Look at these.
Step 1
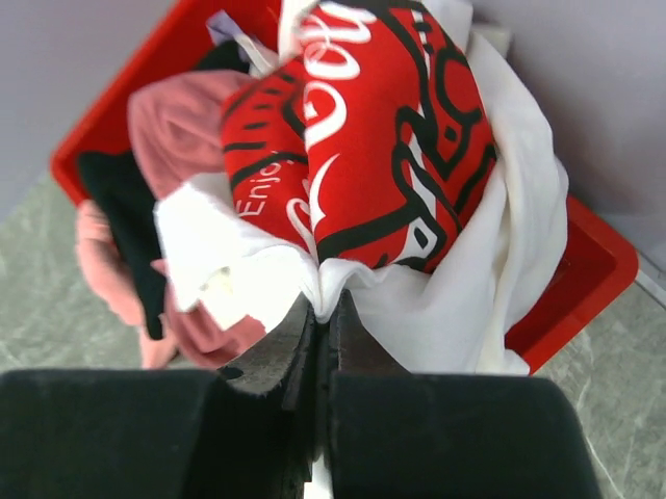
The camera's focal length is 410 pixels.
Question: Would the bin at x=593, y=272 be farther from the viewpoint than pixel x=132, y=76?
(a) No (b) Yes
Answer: a

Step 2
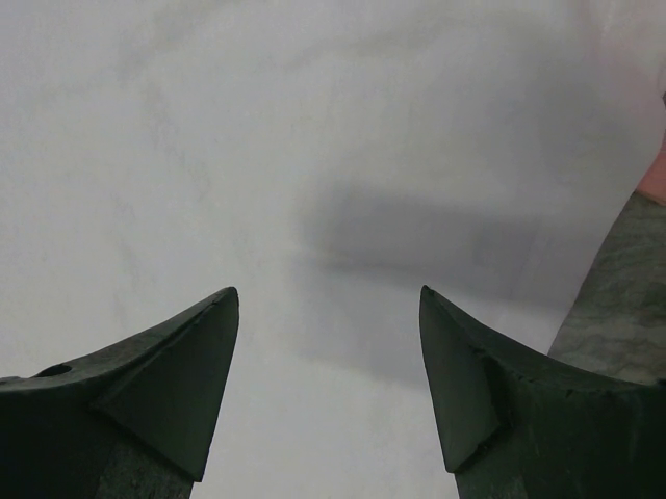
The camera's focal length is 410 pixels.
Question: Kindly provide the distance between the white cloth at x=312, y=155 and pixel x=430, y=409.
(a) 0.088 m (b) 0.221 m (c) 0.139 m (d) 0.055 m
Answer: c

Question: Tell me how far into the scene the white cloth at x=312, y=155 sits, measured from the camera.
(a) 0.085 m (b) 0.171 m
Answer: b

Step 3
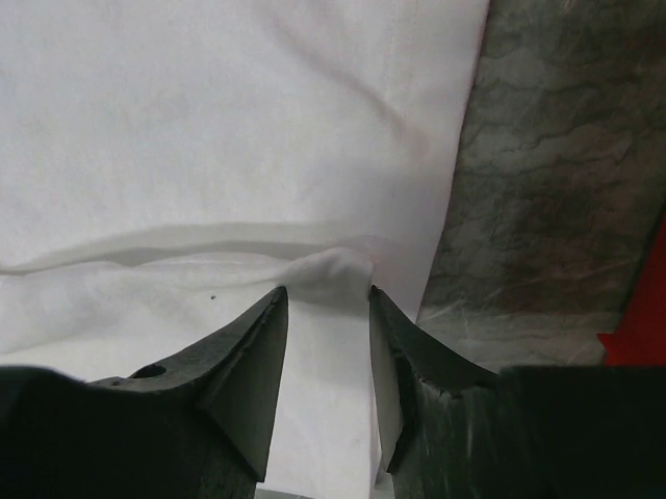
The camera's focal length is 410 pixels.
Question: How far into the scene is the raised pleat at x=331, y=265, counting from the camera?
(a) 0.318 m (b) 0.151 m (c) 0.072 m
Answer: b

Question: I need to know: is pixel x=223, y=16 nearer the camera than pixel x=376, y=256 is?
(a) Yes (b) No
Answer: a

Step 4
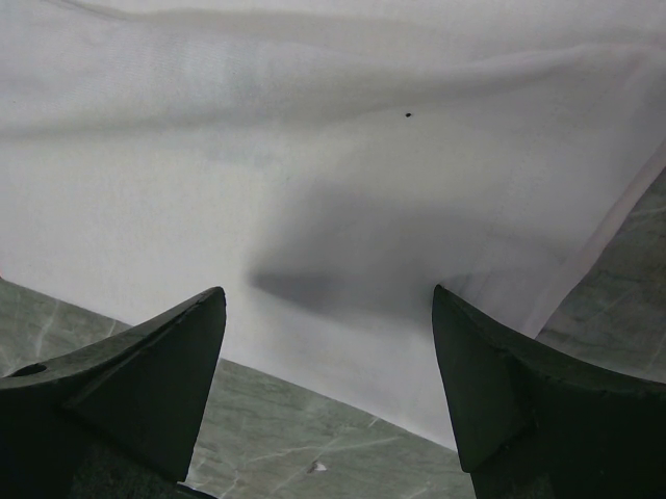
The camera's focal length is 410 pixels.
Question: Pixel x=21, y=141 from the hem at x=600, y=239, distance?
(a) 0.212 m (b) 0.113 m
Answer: a

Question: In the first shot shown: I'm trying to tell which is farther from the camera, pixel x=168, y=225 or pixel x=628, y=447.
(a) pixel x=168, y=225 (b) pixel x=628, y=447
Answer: b

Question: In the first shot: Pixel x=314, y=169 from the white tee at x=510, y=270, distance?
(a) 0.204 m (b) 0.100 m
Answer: b

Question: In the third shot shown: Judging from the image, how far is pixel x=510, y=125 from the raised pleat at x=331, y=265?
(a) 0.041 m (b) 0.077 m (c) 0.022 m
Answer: b

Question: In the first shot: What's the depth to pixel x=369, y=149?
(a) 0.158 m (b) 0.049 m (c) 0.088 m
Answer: a

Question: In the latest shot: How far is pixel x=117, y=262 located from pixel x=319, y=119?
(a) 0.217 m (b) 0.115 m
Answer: b

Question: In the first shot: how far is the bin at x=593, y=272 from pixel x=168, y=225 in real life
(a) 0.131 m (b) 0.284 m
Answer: b

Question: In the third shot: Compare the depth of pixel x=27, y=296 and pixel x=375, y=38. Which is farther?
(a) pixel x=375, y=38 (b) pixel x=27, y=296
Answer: b

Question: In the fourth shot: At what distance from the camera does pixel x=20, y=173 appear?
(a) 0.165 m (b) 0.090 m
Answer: a

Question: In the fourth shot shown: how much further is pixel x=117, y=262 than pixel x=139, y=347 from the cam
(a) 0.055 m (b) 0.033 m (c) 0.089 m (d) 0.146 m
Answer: c

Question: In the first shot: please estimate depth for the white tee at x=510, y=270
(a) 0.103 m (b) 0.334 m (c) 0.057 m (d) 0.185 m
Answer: d

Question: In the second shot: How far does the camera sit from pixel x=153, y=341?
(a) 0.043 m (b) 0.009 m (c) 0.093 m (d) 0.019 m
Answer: c

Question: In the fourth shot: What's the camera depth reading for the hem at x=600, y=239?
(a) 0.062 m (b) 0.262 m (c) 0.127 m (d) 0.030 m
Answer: c

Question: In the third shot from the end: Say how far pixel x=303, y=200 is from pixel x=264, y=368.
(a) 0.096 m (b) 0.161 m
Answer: a

